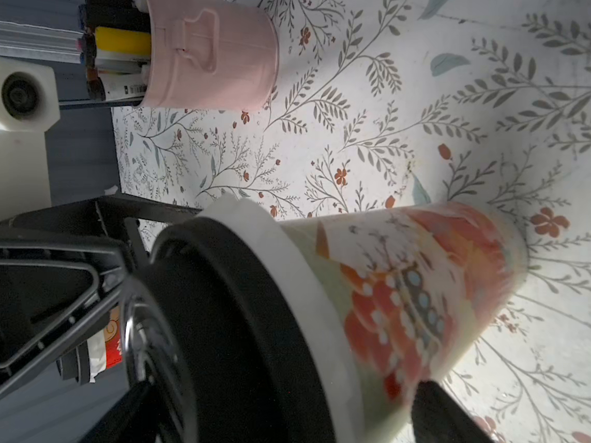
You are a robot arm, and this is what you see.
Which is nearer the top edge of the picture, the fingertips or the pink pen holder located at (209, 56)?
the pink pen holder located at (209, 56)
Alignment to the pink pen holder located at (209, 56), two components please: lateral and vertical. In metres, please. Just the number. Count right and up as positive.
(-0.07, 0.06)
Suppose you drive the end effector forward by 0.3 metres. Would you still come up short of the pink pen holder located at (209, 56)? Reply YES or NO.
NO
